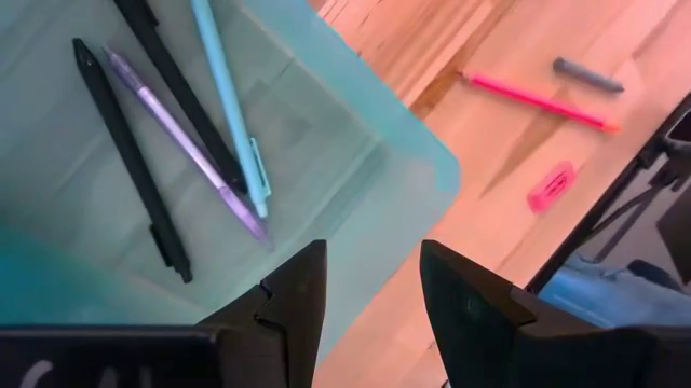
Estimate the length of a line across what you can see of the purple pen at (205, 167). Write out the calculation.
Physical size ≈ 14.8 cm
Edge pixels: (105, 48), (271, 246)
Size in the image = √((271 - 105)² + (246 - 48)²) = 258 px
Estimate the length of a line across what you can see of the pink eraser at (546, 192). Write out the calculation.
Physical size ≈ 5.6 cm
Edge pixels: (531, 208), (573, 166)
Size in the image = √((573 - 531)² + (208 - 166)²) = 59 px
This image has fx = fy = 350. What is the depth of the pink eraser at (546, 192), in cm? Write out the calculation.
Distance = focal length · physical size / size in the image = 350 · 5.6 / 59 = 33.2 cm
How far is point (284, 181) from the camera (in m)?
0.23
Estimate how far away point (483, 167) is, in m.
0.29
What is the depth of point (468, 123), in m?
0.27
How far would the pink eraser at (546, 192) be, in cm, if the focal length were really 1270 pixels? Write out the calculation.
Distance = focal length · physical size / size in the image = 1270 · 5.6 / 59 = 120.5 cm
